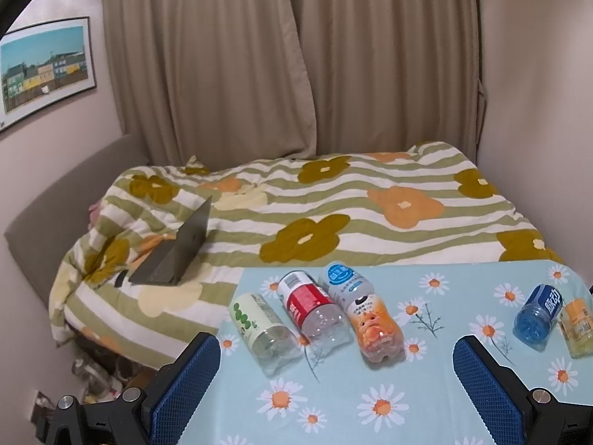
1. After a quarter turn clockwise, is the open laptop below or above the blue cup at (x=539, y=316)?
above
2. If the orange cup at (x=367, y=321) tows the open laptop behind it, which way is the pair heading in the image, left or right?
right
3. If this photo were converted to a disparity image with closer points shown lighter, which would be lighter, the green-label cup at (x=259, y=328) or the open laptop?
the green-label cup
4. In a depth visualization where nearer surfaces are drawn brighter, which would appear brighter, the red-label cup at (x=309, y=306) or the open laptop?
the red-label cup
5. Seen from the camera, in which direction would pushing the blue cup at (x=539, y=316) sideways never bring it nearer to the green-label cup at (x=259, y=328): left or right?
right
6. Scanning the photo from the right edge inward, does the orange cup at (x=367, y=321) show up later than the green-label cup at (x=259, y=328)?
no
